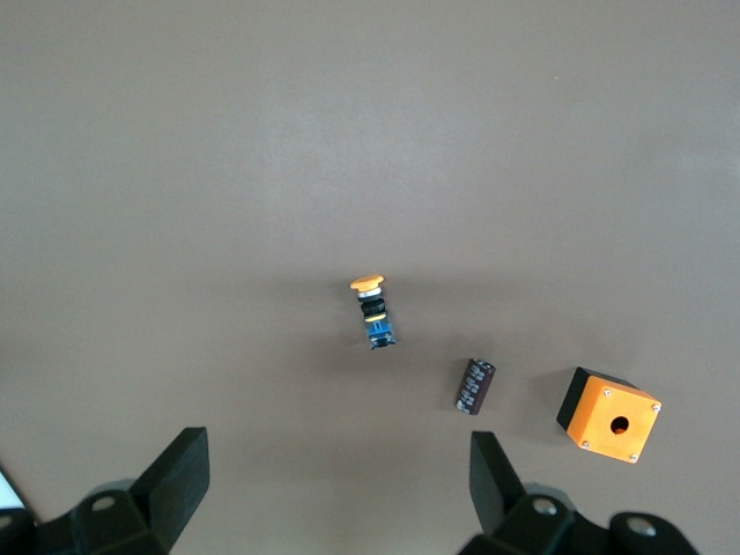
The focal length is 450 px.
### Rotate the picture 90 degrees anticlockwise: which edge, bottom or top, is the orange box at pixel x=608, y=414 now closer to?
Top

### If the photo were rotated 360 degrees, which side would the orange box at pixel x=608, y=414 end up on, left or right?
Right

